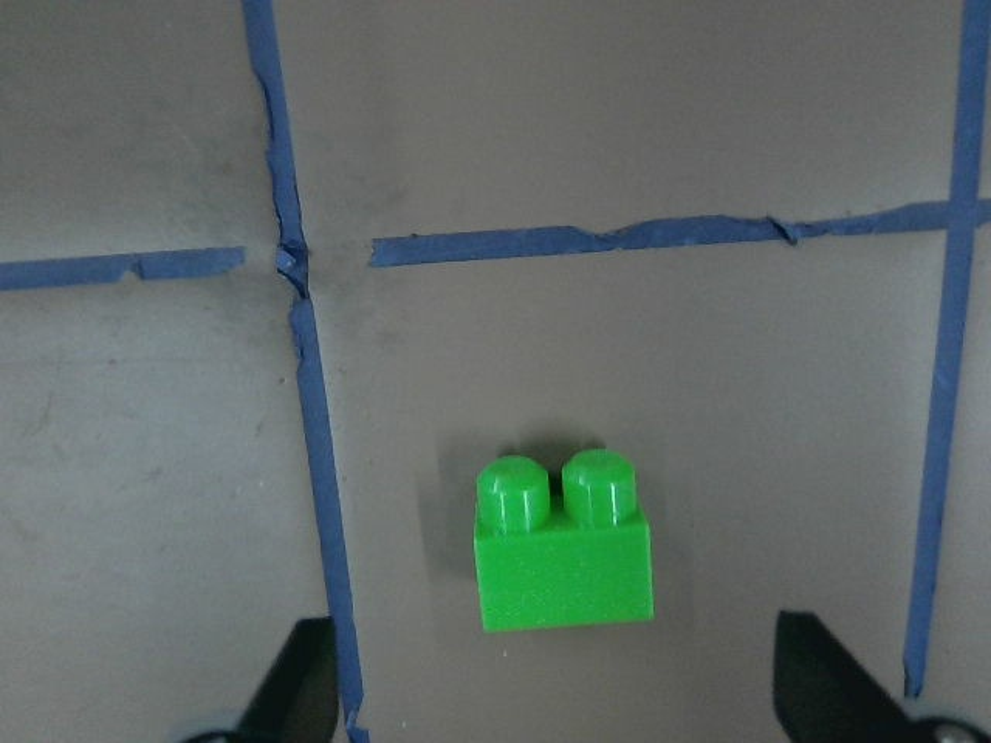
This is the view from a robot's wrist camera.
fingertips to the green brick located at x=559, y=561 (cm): 10
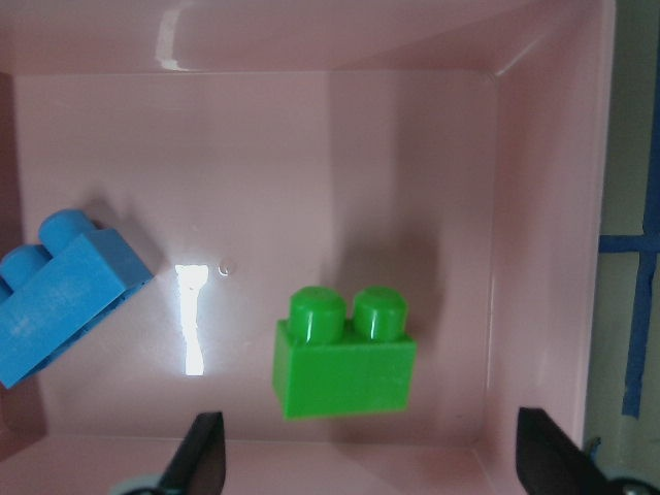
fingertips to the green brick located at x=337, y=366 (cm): 4
